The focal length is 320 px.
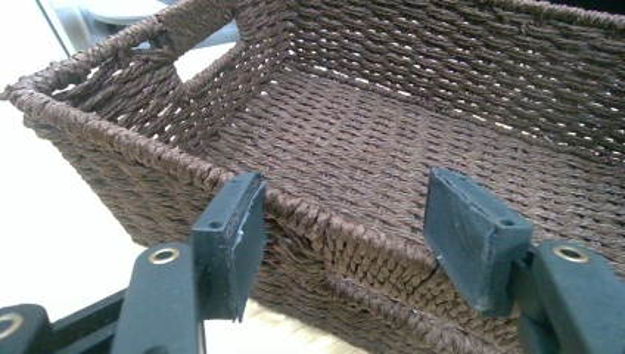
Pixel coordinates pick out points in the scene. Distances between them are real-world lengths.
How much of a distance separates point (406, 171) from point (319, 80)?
0.491 ft

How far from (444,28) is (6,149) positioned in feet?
1.327

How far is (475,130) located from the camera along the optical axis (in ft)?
1.012

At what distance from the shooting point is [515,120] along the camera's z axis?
0.304 metres

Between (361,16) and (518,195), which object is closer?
(518,195)

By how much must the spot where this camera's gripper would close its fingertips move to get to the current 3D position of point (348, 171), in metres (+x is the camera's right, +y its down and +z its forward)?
(0.020, -0.012, 0.156)

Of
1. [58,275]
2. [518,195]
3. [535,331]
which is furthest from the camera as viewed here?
[518,195]

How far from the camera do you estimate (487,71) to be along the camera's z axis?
0.295 metres

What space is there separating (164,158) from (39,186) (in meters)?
0.195

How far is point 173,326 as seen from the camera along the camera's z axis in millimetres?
50

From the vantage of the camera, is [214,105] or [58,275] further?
[214,105]

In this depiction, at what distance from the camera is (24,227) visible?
226mm

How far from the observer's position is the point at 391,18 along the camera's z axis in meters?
0.308

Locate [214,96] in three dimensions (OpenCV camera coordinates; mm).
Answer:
(-87, -71, 283)

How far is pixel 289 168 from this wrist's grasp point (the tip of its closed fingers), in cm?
16.1

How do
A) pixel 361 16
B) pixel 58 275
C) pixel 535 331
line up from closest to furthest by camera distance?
pixel 535 331
pixel 58 275
pixel 361 16

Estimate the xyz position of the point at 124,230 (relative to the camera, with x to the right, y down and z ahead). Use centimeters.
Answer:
(-13.5, 3.9, 22.8)

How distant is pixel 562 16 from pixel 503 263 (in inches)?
11.14

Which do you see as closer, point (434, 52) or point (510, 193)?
point (510, 193)

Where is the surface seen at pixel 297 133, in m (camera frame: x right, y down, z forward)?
(-0.015, -0.041, 0.298)

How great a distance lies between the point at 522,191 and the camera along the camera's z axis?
26.2 centimetres

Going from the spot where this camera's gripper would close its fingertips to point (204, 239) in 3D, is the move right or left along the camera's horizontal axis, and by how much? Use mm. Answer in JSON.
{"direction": "left", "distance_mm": 34}

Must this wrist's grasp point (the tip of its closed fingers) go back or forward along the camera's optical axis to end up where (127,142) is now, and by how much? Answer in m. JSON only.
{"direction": "forward", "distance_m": 0.026}

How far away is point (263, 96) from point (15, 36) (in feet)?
4.283

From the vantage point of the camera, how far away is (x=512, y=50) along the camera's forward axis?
280 mm

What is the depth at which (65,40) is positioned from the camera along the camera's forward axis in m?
1.183
